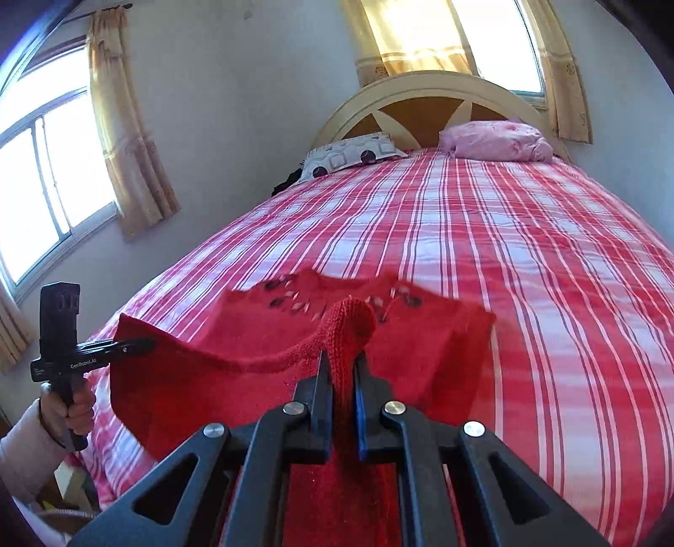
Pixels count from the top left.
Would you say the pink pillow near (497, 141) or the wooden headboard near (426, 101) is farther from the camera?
wooden headboard

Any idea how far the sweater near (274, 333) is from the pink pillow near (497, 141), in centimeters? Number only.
123.2

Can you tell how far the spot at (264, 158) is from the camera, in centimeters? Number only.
200.7

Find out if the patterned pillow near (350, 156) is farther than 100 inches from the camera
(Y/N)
N

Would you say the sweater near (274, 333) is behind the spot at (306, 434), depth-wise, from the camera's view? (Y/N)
Y

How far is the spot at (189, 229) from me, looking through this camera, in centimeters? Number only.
151.0

